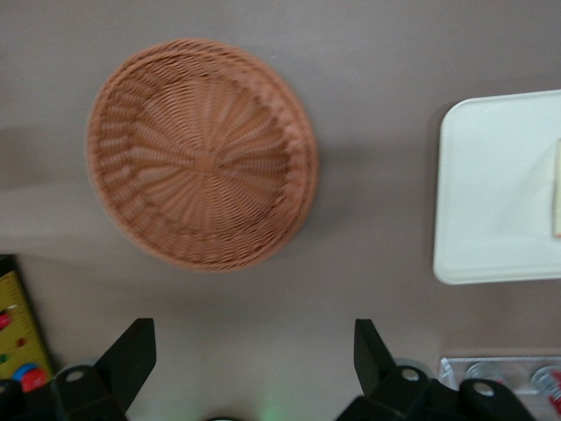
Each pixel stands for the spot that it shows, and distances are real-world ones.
Euclidean distance the spot at pixel (381,137) to the spot at pixel (87,196) ... 439 mm
the spot at pixel (107,172) range from camera ... 447 mm
the spot at pixel (62,299) or the spot at pixel (407,108) nearer camera ... The spot at pixel (407,108)
viewer distance to the spot at pixel (381,137) ... 456 mm
